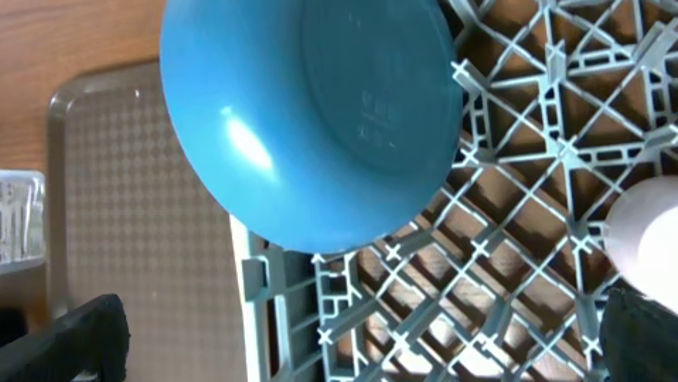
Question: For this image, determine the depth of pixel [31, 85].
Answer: I'd estimate 58.5 cm.

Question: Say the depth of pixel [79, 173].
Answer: Pixel [79, 173] sits about 54.4 cm away.

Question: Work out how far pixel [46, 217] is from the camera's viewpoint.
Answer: It's 56.1 cm away.

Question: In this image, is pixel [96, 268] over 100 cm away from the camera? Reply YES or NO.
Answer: NO

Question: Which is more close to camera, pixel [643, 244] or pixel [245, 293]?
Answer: Pixel [643, 244], I think.

